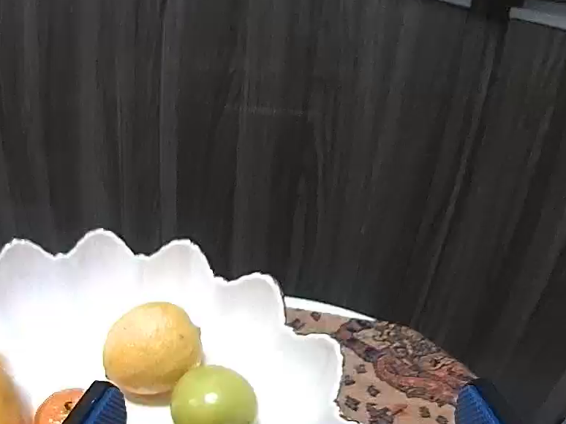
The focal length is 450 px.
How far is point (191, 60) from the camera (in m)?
0.536
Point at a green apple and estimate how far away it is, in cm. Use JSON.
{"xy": [211, 402], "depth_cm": 21.8}
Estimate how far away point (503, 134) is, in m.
0.517
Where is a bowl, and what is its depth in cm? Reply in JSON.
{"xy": [41, 307], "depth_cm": 27.3}
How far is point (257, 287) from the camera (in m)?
0.271
